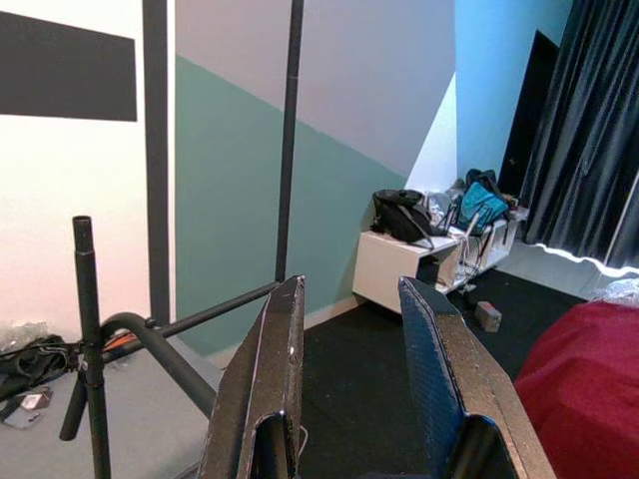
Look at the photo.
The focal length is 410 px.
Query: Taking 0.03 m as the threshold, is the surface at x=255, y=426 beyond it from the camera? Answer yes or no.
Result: Yes
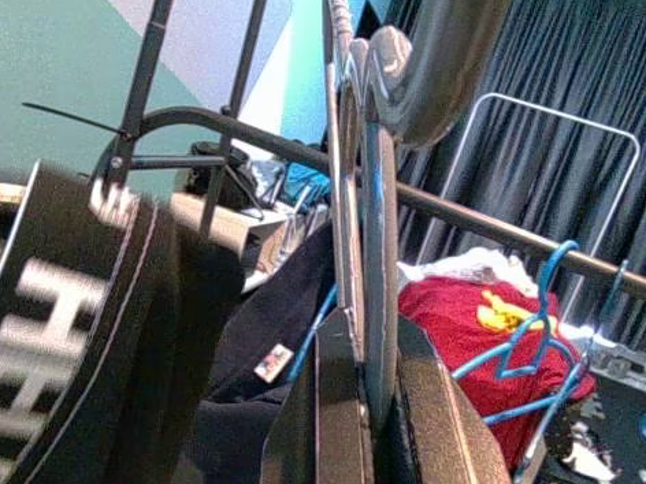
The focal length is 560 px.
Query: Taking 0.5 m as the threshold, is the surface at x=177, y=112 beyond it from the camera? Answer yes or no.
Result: Yes
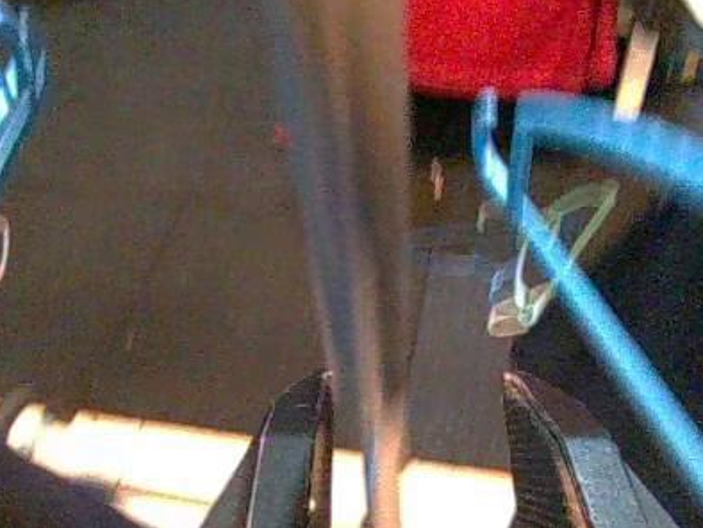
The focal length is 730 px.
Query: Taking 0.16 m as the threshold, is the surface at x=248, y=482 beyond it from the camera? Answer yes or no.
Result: No
